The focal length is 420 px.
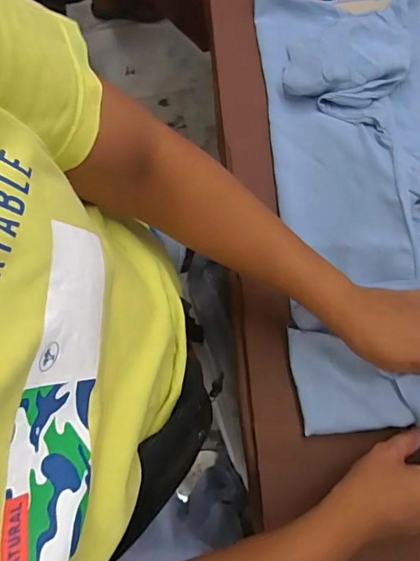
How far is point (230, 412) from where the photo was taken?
0.634 metres

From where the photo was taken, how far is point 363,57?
405mm

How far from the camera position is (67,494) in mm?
219

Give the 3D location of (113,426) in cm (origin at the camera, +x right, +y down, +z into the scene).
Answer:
(-5.6, 8.5, 27.8)

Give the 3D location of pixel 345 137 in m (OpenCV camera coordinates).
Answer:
(0.150, -0.158, 0.432)

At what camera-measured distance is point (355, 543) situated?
358 millimetres

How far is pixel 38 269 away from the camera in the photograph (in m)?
0.191

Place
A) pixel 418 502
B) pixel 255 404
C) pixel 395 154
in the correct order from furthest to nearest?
pixel 255 404 → pixel 395 154 → pixel 418 502

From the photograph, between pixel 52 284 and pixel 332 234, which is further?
pixel 332 234

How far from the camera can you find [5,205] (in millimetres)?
178

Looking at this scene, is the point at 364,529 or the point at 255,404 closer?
the point at 364,529

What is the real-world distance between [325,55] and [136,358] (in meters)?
0.357

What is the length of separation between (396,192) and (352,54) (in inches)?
6.18

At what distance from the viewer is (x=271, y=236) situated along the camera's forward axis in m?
0.341

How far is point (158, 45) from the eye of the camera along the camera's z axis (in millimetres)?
1525

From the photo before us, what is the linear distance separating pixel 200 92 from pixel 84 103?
142.0 centimetres

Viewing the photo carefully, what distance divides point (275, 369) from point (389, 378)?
0.115 meters

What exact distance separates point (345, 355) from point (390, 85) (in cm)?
29.8

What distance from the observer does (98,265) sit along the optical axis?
0.749 feet

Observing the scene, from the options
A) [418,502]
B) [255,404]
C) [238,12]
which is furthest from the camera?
[238,12]

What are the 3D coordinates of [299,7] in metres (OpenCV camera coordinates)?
(0.109, -0.336, 0.465)

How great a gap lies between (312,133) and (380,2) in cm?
21.6

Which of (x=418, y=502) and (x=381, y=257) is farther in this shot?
(x=381, y=257)
